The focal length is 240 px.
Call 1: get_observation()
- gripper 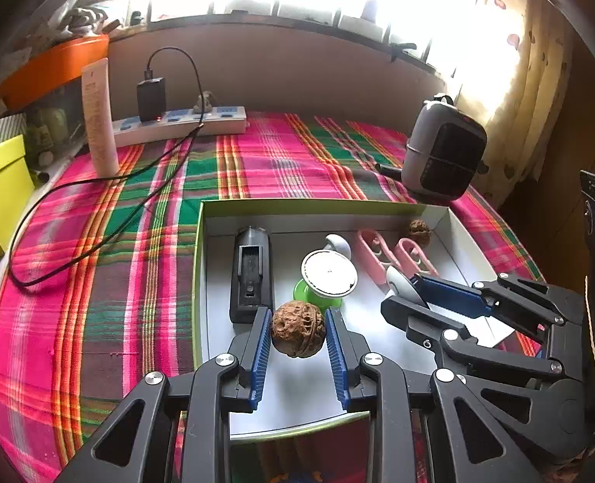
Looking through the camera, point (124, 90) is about 13 in away.
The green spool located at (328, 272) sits 5 in from the camera.
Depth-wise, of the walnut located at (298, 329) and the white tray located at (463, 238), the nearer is the walnut.
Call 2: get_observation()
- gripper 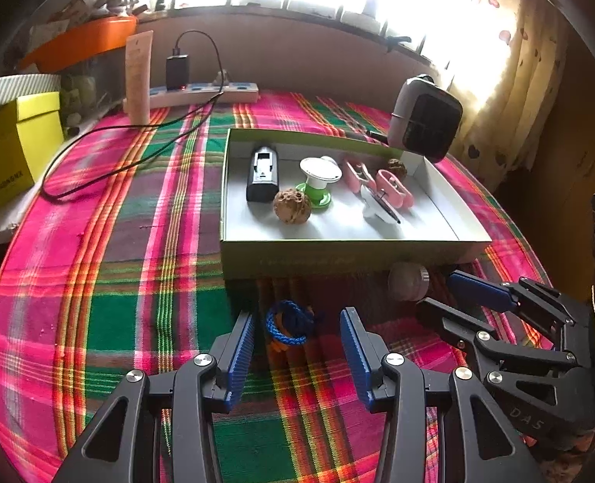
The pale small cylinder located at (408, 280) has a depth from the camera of 6 in.
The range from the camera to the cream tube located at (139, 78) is 8 in.
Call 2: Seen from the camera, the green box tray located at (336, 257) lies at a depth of 6 in.
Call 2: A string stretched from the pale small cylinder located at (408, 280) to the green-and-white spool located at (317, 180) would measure 4 in.
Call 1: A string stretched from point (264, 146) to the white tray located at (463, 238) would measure 11 in.
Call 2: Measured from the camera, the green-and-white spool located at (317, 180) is 7 in away.
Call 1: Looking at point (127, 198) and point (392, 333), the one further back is point (127, 198).
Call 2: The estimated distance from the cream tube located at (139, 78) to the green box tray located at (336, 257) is 13 in.
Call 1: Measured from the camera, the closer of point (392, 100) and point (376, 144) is point (376, 144).
